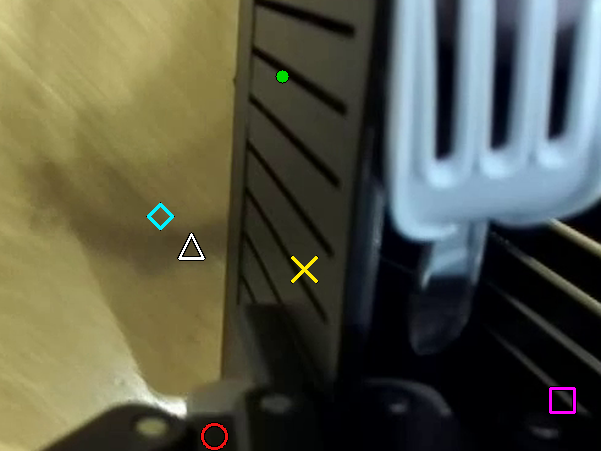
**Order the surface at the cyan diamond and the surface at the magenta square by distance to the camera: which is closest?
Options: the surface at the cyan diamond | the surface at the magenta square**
the surface at the magenta square

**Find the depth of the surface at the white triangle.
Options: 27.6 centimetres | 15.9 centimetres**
27.6 centimetres

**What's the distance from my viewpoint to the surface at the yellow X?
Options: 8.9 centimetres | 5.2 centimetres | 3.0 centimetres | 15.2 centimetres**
15.2 centimetres

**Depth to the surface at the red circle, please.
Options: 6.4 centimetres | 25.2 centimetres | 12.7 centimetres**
12.7 centimetres

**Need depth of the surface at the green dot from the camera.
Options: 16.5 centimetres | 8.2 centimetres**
16.5 centimetres

